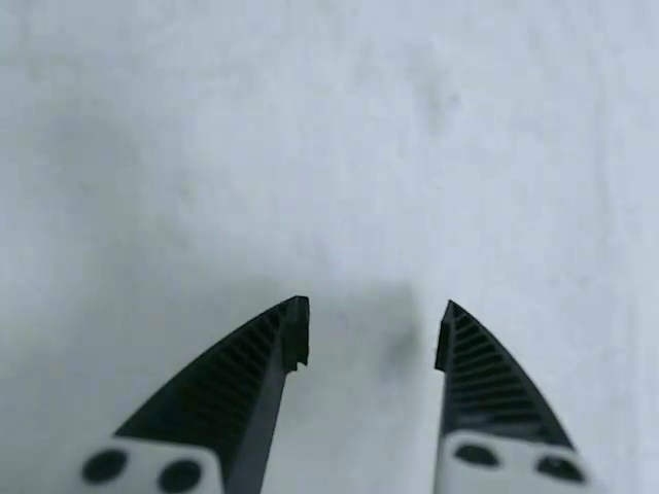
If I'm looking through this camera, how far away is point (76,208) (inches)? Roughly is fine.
6 in.
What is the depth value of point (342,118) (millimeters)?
147 mm.
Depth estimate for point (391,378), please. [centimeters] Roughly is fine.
14 cm.
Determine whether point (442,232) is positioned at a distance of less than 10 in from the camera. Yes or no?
Yes.
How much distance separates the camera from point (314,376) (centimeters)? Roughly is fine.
14 cm.
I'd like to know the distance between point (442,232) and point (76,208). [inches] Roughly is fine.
5 in.
